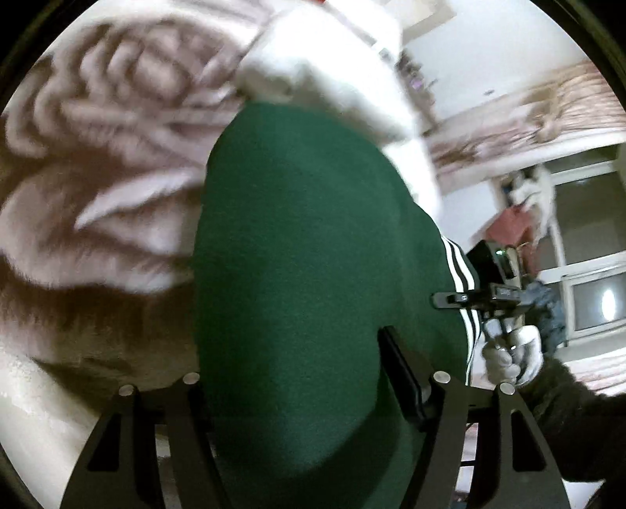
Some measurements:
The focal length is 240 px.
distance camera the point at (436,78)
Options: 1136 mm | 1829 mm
1136 mm
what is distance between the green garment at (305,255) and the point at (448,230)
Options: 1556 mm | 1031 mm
1556 mm
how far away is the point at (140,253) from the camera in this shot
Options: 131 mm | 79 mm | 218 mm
131 mm
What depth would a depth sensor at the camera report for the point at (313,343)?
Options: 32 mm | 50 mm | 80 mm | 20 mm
80 mm
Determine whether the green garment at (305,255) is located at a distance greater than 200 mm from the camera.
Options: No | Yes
No
